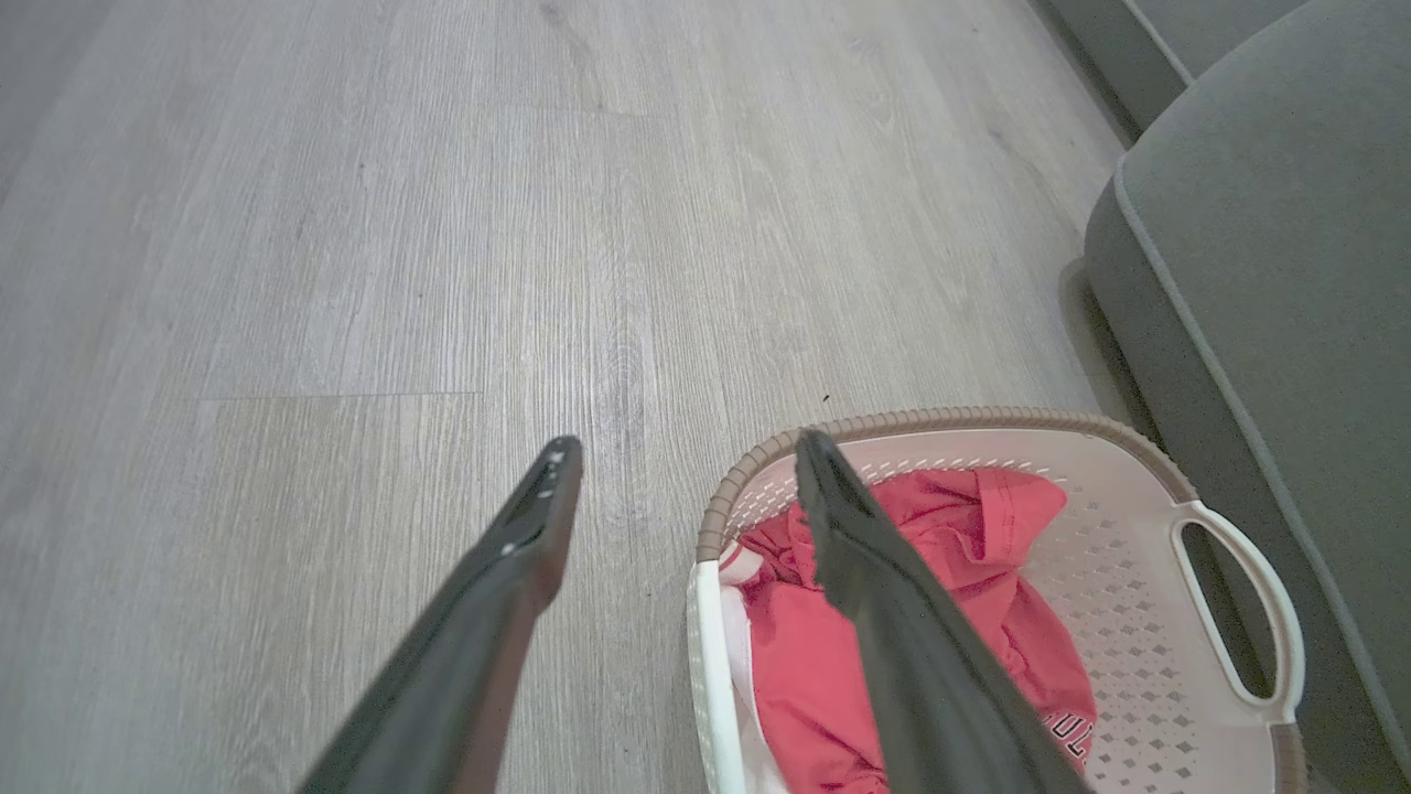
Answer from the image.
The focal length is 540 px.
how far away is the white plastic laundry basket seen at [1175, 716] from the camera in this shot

28.3 centimeters

